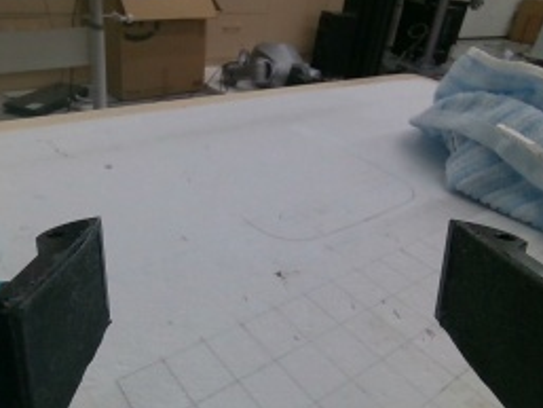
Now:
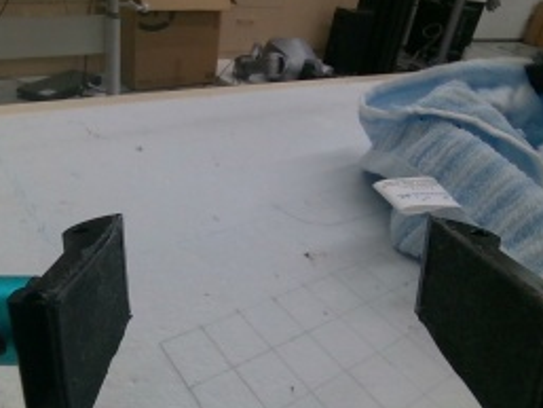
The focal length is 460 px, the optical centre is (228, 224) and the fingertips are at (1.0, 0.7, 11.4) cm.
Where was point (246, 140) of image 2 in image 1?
[221, 153]
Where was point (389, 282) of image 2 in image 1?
[365, 300]
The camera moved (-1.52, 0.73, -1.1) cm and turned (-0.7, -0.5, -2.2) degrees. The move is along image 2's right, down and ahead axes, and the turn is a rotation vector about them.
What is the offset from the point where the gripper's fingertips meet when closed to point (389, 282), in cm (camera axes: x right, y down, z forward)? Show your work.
In image 1: (365, 300)
Lens distortion: small
Without the rotation = (365, 300) rotated by (0.7, 0.5, 2.2) degrees = (366, 300)
Parallax in x = 366 - 389 = -23 px
Pixels from centre = 366 - 228 = 138 px
Depth = (focal length · move right - pixels from centre · move ahead) / parallax = (460 · (-1.52) - 138 · (-1.1)) / (-23) = (-699.2 - (-151.8)) / (-23) = -547.4 / (-23) = 23.8 cm
Right of the camera = (x - centre x) · depth / focal length = (389 - 228) · 23.8 / 460 = 8.3 cm
Down from the camera = (y - centre y) · depth / focal length = (282 - 224) · 23.8 / 460 = 3.0 cm
From the fingertips = (right, down, depth) - fingertips = (8.3, 3.0, 23.8) - (1.0, 0.7, 11.4) = (7.3, 2.3, 12.4) cm
If I closed now, would that point be between the fingertips? no
